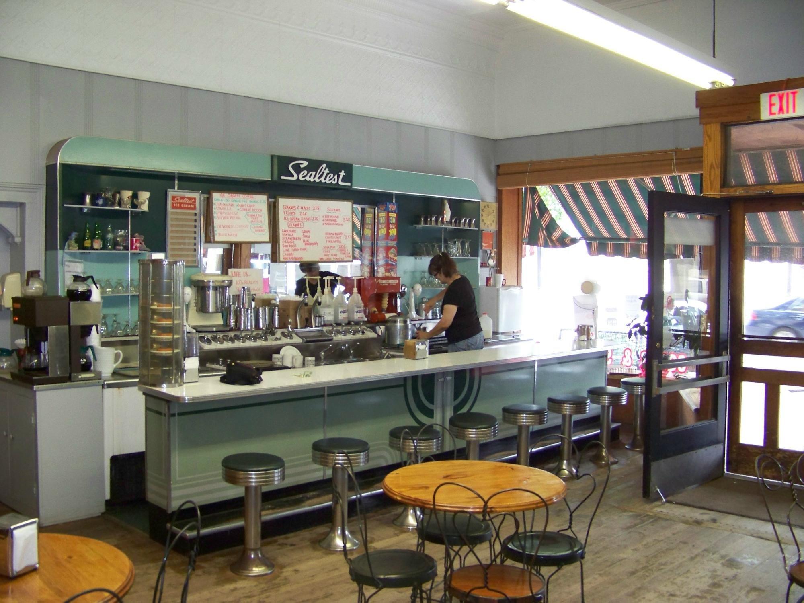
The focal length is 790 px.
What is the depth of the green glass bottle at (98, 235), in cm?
598.0
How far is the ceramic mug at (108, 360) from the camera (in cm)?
563.3
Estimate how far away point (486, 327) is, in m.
8.51
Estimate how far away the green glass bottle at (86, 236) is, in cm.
593.4
